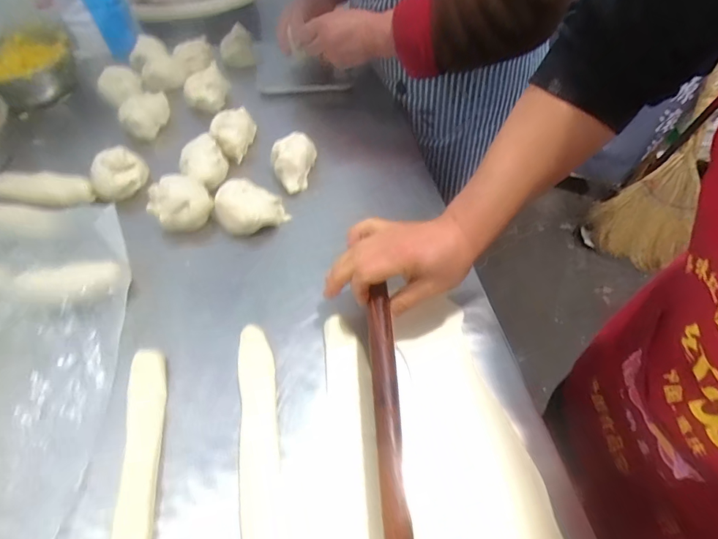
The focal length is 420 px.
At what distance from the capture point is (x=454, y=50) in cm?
59.8

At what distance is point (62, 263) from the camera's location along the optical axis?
0.474m

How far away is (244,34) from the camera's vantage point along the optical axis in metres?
0.760

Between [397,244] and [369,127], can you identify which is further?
[369,127]

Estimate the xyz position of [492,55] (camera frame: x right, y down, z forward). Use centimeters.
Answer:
(18.8, -30.1, 59.3)

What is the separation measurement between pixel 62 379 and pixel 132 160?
29.9 centimetres

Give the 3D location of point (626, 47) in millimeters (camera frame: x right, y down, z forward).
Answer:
(202, -168, 319)

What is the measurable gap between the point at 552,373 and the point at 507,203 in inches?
42.34

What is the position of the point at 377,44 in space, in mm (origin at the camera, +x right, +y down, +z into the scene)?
(28, -345, 647)

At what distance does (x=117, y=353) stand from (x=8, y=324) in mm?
115

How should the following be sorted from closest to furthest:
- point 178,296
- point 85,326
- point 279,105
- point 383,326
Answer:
point 383,326
point 85,326
point 178,296
point 279,105

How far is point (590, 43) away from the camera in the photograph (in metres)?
0.331

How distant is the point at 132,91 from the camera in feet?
2.242

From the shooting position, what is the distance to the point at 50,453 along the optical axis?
1.246 feet

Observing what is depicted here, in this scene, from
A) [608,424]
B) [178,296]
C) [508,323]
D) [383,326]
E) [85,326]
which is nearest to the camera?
[383,326]

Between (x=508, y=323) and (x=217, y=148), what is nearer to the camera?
(x=217, y=148)

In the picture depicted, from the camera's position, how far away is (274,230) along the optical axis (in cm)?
56.2

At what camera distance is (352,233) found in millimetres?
441

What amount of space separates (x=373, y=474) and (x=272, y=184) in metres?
0.480

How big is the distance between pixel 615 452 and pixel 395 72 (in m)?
0.675

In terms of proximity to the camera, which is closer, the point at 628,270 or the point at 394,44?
the point at 394,44

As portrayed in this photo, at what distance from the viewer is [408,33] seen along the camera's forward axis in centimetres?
64.4

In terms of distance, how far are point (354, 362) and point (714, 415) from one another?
0.302 meters
